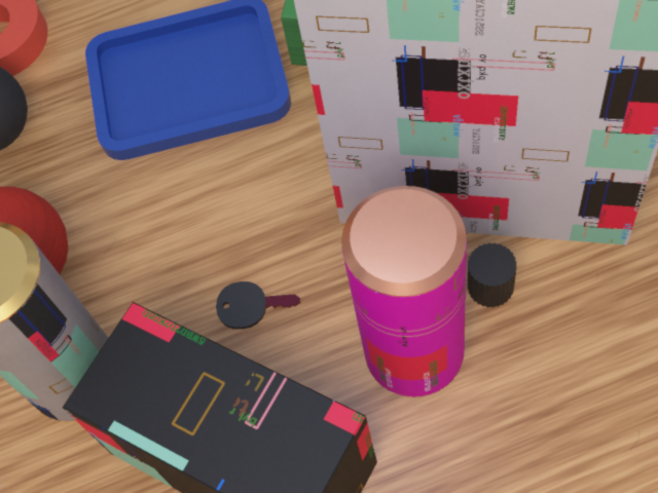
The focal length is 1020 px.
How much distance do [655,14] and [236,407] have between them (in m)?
0.244

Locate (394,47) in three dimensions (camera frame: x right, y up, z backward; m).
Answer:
(0.028, 0.086, -0.438)

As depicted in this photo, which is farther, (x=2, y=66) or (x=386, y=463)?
(x=2, y=66)

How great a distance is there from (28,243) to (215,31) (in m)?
0.261

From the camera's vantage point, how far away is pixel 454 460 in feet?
1.697

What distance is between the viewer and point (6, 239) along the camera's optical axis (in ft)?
1.475

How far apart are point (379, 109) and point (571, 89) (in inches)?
3.51

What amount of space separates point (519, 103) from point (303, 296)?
17.5 cm

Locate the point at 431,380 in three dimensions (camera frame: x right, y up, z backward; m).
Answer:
(0.052, -0.068, -0.512)

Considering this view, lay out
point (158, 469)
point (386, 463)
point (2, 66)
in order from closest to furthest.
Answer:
point (158, 469)
point (386, 463)
point (2, 66)

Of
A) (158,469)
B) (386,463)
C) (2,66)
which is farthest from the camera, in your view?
(2,66)

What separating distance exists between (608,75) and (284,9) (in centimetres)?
23.6

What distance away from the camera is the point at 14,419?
0.554 metres

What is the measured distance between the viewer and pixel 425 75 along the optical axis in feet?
1.485

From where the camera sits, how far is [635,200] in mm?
519

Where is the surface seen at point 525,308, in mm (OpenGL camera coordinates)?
(107, -34, -552)

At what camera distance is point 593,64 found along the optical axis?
1.406ft

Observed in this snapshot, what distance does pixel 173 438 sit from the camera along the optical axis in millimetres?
458

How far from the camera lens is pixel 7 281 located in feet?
1.442

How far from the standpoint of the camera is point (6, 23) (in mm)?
690

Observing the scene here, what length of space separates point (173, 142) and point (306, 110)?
0.084 metres
